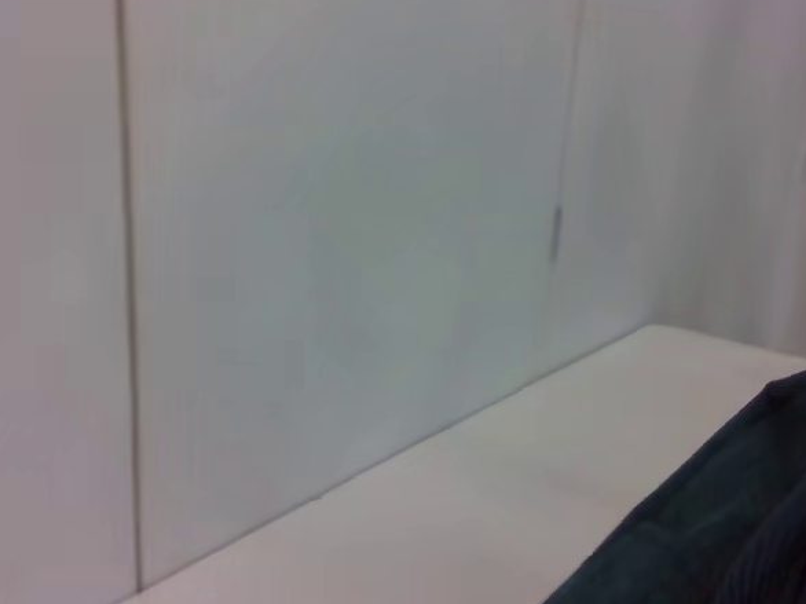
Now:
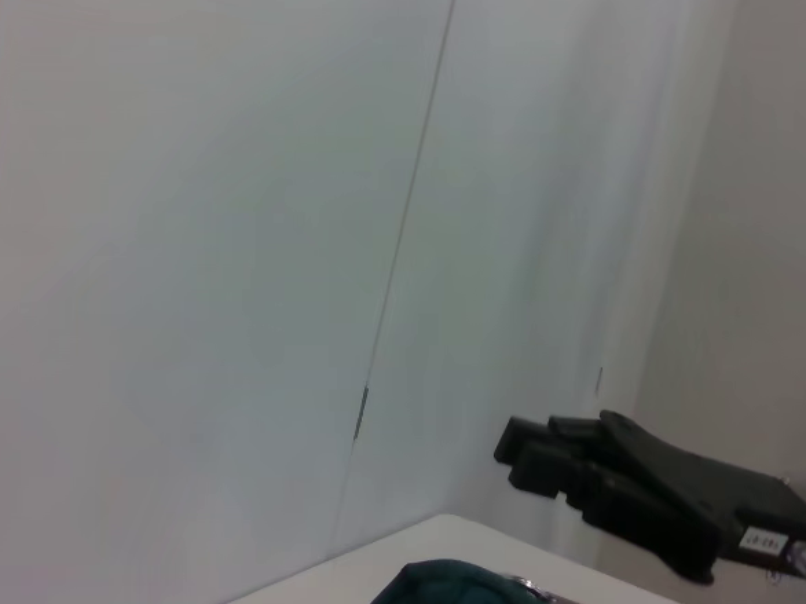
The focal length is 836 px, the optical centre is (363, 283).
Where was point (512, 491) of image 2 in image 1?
[723, 289]
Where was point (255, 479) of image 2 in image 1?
[458, 310]
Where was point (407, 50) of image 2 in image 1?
out of view
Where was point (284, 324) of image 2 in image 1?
[466, 146]
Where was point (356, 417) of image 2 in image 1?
[551, 236]
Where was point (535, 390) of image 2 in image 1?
[738, 183]
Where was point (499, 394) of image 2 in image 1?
[700, 193]
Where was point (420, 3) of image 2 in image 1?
out of view
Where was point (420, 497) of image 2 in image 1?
[624, 310]
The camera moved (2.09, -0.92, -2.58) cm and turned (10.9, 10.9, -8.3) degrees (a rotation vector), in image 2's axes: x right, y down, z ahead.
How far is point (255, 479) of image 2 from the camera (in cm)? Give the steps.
Match in image 1: (458, 310)
Lens distortion: small
Corrected for the turn = (458, 310) rotated by (-10.9, -10.9, 8.3) degrees = (282, 474)
Disparity in x = 282 − 255 = 27 px
Pixels from centre = 282 − 363 = -81 px
Depth = (focal length × move right − pixels from centre × move ahead) ÷ disparity = (836 × 2.09 − (-81) × (-2.58)) ÷ 27 = (1747.24 − 208.98) ÷ 27 = 1538.26 ÷ 27 = 57.0 cm
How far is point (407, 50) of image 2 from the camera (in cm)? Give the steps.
Match in image 1: out of view, so can't triangulate
Depth by eye ≈ 60.9 cm
